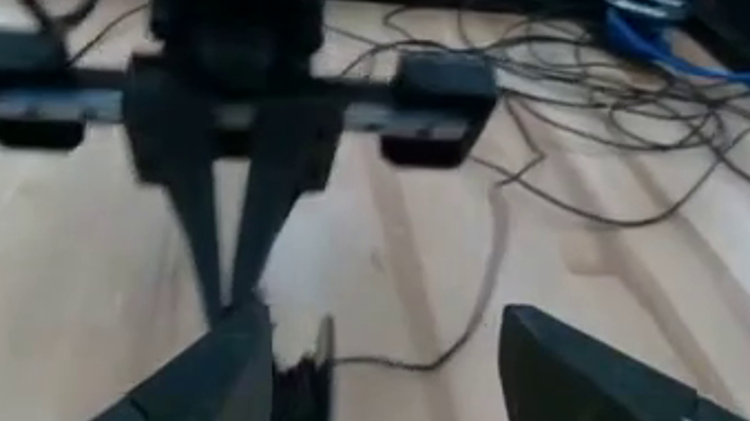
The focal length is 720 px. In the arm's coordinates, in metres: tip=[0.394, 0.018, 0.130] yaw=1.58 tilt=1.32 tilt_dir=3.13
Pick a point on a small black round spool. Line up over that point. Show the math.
Small black round spool: pixel (304, 382)
Spot straight below the gripper: below the picture
Gap right in the picture ≈ -0.008 m
Gap up in the picture ≈ 0.071 m
Picture right, in the arm's axes = (cos(yaw), sin(yaw)) = (cos(1.58), sin(1.58)) = (-0.009, 1.000)
Picture up, in the arm's axes = (-sin(yaw), cos(yaw)) = (-1.000, -0.009)
Move = gap right × picture right + gap up × picture up = -0.008 × (-0.009, 1.000) + 0.071 × (-1.000, -0.009) = (-0.071, -0.009) m
Goal = tip + move = (0.394, 0.018) + (-0.071, -0.009) = (0.323, 0.009) m
Distance to move = √((-0.071)² + (-0.009)²) = 0.072 m
Lined up before moving (within 0.02 m)? 0.072 ≥ 0.02, so no
